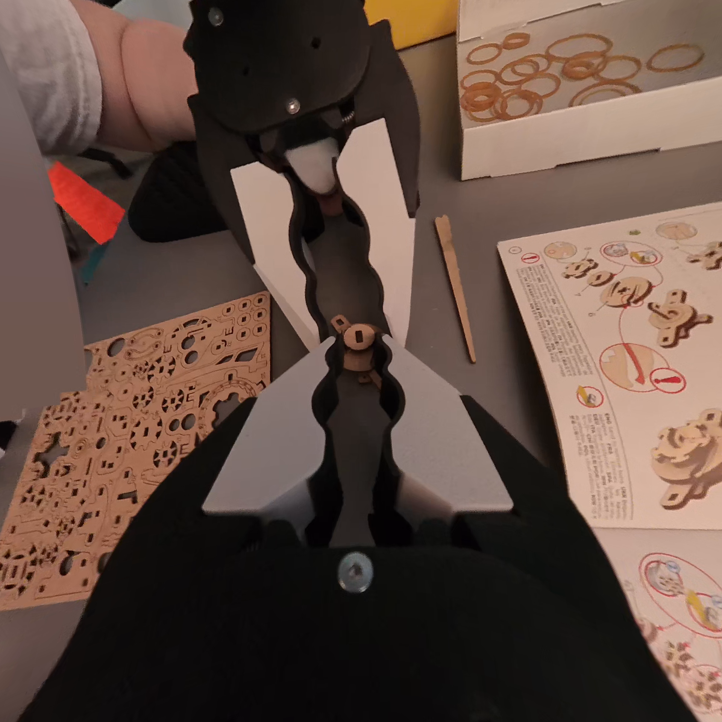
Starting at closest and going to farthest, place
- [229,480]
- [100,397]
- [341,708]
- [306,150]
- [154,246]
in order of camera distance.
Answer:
1. [341,708]
2. [229,480]
3. [306,150]
4. [100,397]
5. [154,246]

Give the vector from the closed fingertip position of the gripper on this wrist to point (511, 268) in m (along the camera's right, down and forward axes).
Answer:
(0.085, -0.038, 0.014)

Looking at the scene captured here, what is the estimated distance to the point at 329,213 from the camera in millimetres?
194

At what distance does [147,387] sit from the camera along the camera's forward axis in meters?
0.204

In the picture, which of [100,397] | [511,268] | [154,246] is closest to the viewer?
[511,268]

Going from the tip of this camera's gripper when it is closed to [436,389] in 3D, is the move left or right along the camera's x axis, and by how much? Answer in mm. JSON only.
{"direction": "right", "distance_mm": 26}

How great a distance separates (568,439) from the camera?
11.7 centimetres

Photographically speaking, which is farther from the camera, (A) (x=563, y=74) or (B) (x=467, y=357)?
(A) (x=563, y=74)

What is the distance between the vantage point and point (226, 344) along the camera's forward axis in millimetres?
201

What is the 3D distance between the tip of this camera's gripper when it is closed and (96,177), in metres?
2.714

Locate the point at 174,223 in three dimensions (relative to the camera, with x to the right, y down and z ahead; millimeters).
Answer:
(-159, -117, 259)

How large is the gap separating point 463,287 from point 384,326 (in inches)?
2.00

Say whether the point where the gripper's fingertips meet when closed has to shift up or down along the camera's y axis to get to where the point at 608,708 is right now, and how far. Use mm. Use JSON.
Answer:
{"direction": "down", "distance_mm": 56}

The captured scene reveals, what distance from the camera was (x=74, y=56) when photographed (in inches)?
9.42

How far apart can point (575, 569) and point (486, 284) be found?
0.147m

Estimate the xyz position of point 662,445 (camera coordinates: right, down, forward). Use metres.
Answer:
(0.108, 0.031, 0.109)

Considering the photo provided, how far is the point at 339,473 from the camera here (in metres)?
0.150

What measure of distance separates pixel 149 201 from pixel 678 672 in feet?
1.373

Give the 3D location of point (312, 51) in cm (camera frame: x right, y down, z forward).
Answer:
(-1.9, -12.1, 11.9)

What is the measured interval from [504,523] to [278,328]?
6.69 inches

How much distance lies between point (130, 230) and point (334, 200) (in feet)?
0.785

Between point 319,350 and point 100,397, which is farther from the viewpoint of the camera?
point 100,397

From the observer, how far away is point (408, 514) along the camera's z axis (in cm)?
7.3

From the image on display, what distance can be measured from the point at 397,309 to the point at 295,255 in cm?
5.4

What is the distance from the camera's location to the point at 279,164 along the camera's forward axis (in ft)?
0.491

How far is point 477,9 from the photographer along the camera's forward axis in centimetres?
25.7

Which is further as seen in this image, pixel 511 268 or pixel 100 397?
pixel 100 397
